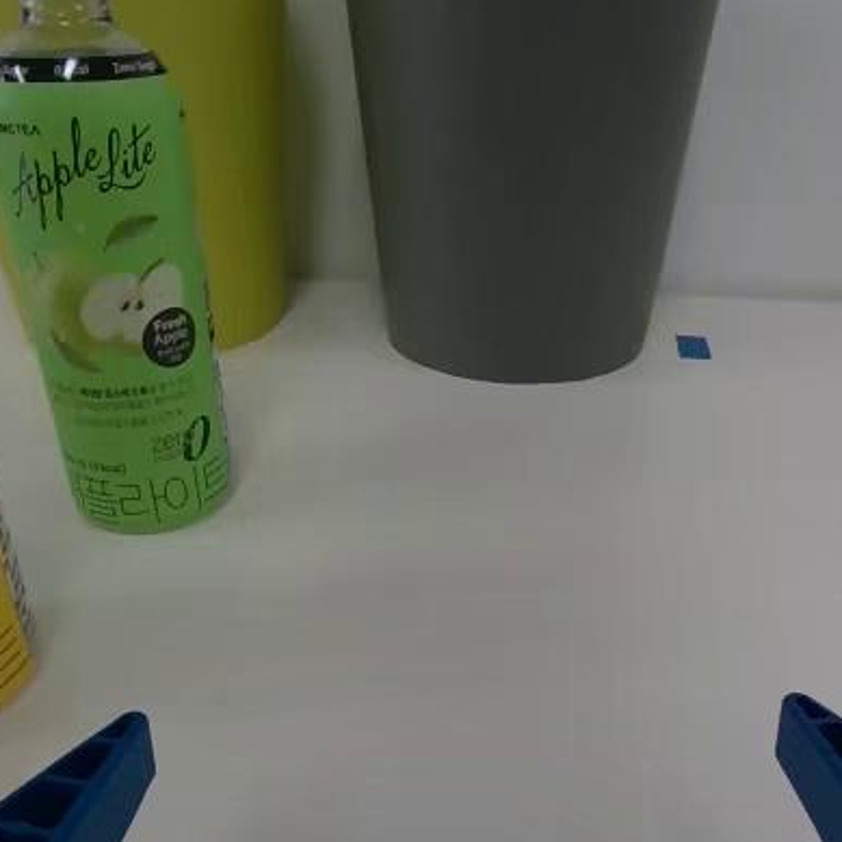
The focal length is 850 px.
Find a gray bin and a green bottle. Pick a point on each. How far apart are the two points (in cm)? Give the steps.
Gray bin: at (529, 98), depth: about 38.0 cm
Green bottle: at (89, 156), depth: about 25.8 cm
Difference in the image plane: about 16.1 cm
Depth difference = 38.0 - 25.8 = 12.2 cm
Distance = sqrt(difference in the image plane^2 + depth difference^2) = sqrt(16.1^2 + 12.2^2) = 20.2 cm
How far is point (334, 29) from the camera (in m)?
0.527
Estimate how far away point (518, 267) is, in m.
0.426
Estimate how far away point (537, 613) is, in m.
0.292
